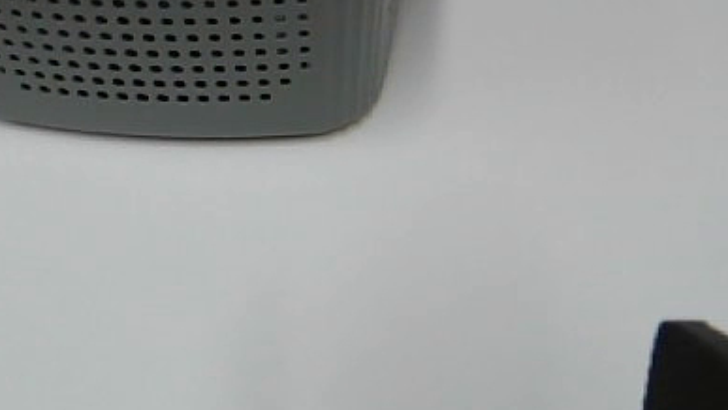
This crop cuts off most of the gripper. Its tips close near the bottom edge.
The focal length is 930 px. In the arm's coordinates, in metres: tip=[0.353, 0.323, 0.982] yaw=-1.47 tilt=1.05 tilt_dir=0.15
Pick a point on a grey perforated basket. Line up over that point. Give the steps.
Grey perforated basket: at (258, 34)
Going straight down, the gripper lands: below the image
Gap right in the image ≈ -0.018 m
Gap up in the image ≈ 0.264 m
Image right, in the arm's axes = (cos(yaw), sin(yaw)) = (cos(-1.47), sin(-1.47)) = (0.101, -0.995)
Image up, in the arm's axes = (-sin(yaw), cos(yaw)) = (0.995, 0.101)
Move = gap right × image right + gap up × image up = -0.018 × (0.101, -0.995) + 0.264 × (0.995, 0.101) = (0.261, 0.045) m
Goal = tip + move = (0.353, 0.323) + (0.261, 0.045) = (0.614, 0.368) m
Length of the move = √(0.261² + 0.045²) = 0.265 m
Lined up to begin with (within 0.02 m)? 0.265 ≥ 0.02, so no
